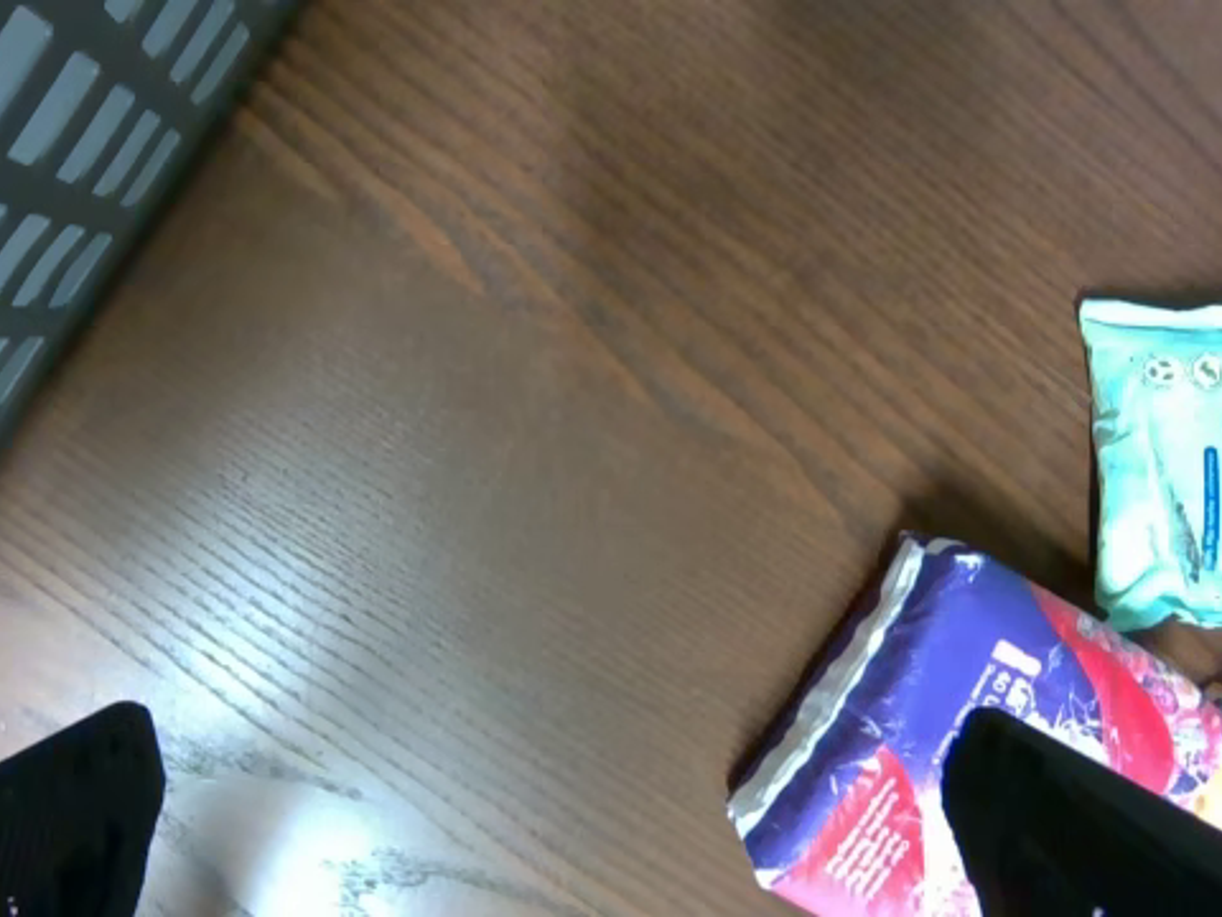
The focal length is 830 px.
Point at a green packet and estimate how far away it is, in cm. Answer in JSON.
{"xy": [1207, 373], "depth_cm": 29.2}
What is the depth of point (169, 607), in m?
0.301
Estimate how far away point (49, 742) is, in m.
0.080
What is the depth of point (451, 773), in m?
0.314
